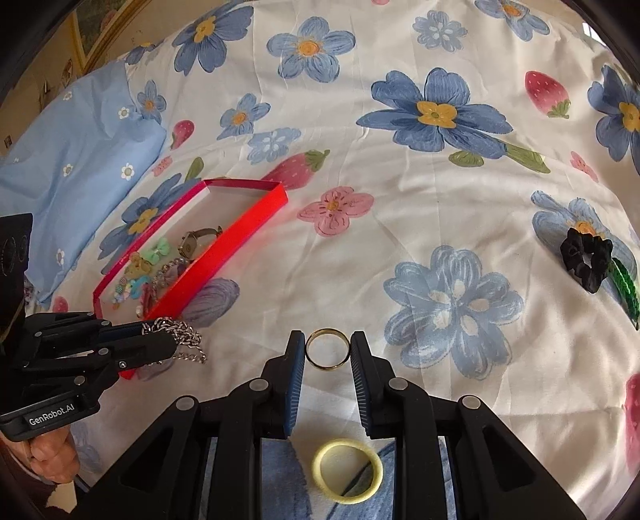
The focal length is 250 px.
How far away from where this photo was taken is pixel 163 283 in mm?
247

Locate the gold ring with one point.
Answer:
[327,349]

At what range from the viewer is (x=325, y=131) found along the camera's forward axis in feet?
1.276

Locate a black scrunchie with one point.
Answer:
(585, 258)

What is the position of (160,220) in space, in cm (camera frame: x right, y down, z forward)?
(-27.9, -9.1, 34.3)

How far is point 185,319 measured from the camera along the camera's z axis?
0.207 meters

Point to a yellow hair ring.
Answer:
(347, 475)

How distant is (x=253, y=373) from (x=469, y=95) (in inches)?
22.16

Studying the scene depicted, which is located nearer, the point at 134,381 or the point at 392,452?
the point at 392,452

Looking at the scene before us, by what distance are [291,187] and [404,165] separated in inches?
5.96

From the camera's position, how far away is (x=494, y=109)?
308 mm

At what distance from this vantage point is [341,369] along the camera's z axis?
15.0cm

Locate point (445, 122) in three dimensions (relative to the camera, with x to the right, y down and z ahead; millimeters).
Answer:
(215, -271, 340)

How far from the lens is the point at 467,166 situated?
10.08 inches

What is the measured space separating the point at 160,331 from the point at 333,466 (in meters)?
0.128

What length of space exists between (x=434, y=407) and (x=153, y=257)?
0.367 meters

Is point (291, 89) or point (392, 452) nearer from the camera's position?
point (392, 452)

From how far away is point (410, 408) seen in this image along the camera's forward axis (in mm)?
66

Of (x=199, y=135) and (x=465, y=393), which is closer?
(x=465, y=393)

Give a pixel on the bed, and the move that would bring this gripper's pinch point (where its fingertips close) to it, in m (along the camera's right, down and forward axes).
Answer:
[400,224], offset (0.070, -0.083, 0.091)

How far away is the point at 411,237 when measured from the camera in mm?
208
